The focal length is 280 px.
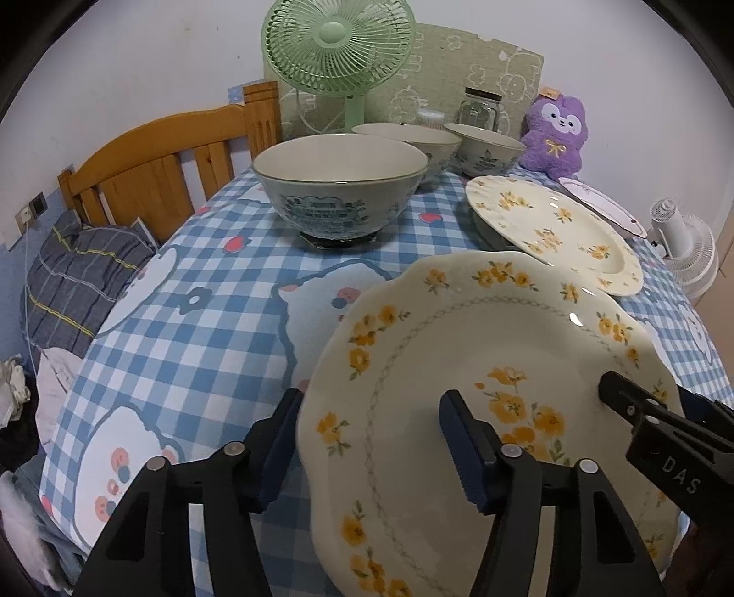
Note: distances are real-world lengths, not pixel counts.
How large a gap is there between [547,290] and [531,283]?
12mm

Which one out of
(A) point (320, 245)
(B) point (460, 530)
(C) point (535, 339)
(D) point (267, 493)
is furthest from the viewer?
(A) point (320, 245)

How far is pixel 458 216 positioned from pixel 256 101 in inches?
19.66

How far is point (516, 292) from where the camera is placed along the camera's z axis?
157 millimetres

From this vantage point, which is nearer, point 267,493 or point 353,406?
point 267,493

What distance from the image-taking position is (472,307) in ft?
0.499

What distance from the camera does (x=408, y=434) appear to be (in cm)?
11.2

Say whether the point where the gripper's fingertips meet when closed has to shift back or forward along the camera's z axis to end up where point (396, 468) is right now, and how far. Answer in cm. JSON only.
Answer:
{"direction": "back", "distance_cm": 3.0}

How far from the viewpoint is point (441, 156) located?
0.790 ft

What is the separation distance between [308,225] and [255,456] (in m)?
0.144

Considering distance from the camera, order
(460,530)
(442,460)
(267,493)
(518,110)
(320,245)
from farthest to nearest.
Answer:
(518,110) > (320,245) > (442,460) > (460,530) > (267,493)

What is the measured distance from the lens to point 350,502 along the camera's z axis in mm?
80

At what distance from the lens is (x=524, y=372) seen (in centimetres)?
13.6

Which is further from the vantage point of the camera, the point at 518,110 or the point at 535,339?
the point at 518,110

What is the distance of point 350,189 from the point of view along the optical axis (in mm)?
143

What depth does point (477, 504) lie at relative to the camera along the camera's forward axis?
6.5cm

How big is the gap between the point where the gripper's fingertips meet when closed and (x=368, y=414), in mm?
21

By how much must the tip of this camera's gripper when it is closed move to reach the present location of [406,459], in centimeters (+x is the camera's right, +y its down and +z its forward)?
(1.5, 2.1, -2.6)

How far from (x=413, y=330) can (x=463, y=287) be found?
42 mm

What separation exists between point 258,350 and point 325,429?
0.078m

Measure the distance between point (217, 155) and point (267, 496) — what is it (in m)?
0.713

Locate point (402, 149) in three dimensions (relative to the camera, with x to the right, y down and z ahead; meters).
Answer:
(0.026, -0.140, 0.199)

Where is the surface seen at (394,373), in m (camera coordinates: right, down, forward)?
(0.011, 0.023, 0.126)

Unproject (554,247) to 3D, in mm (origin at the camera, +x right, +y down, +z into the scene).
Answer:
(183, -73, 229)

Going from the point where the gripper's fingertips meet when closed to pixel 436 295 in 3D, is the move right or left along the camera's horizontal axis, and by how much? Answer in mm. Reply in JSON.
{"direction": "right", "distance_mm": 36}

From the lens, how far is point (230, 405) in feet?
0.416

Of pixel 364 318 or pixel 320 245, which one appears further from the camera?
pixel 320 245
